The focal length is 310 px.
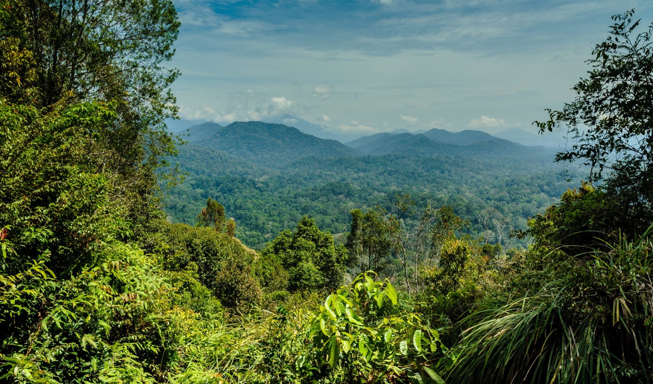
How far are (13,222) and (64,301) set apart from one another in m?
0.83

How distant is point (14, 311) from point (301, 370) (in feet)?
6.34

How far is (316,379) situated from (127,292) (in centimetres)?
171

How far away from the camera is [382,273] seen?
1087 inches

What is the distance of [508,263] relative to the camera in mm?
4551

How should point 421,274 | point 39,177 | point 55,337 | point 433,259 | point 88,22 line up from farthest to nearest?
point 433,259, point 421,274, point 88,22, point 39,177, point 55,337

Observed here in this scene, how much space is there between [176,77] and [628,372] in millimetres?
11989

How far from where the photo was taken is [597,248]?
9.59 feet

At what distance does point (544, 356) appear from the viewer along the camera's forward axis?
70.4 inches

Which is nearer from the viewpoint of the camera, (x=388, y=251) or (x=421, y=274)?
(x=421, y=274)

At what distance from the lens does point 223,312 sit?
638 cm

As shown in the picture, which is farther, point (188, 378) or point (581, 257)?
point (581, 257)

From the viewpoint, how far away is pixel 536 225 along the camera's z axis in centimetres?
480

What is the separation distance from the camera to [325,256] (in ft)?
87.5

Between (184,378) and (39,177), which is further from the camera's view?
(39,177)

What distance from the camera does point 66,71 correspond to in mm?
7516

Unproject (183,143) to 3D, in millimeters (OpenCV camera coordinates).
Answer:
(-5351, -1837, 11648)

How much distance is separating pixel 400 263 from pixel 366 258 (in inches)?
449

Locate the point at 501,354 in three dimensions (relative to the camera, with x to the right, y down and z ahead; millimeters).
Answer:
(1052, 977, 1871)

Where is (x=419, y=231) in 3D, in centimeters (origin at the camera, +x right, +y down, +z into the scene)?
(481, 202, 1605)

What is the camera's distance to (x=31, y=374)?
1739 mm

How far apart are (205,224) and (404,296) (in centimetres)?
3386

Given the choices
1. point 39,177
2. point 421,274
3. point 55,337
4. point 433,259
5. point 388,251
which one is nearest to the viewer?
point 55,337
